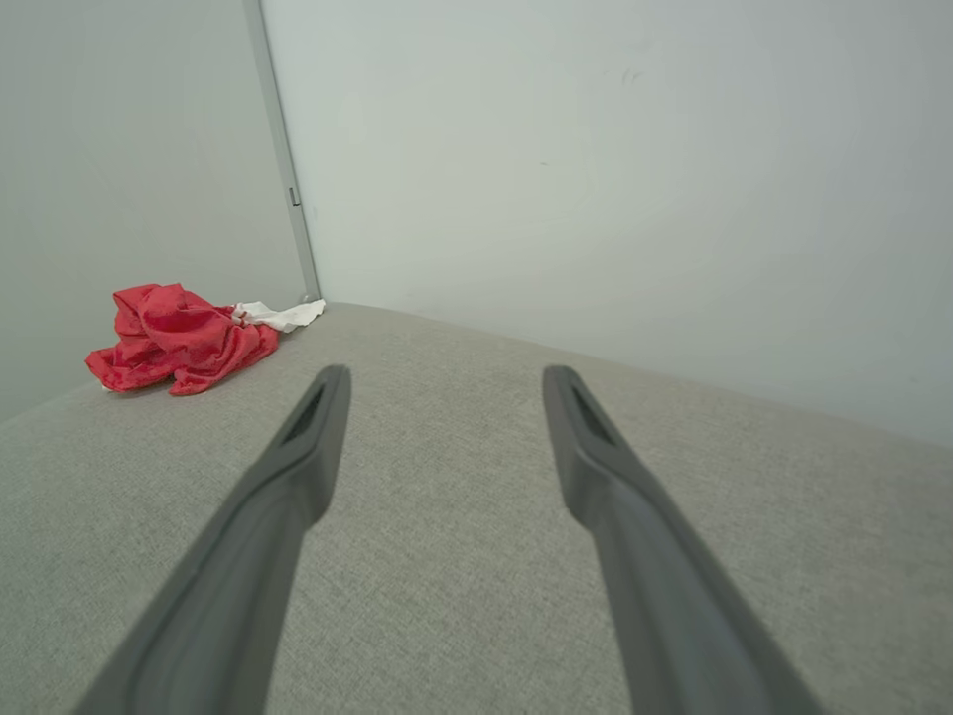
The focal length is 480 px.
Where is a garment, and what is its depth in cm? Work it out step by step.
Position in the image: (185, 341)
Opposite edges: (178, 394), (185, 290)
Size in pixels = sqrt((185 - 178)^2 + (394 - 290)^2) = 104 px
True size ≈ 9.7 cm
Depth = focal length * true size / size in pixels = 480 * 9.7 / 104 = 44.8 cm
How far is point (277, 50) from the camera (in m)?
0.874
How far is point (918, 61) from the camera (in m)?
0.379
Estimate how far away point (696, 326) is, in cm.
58.0
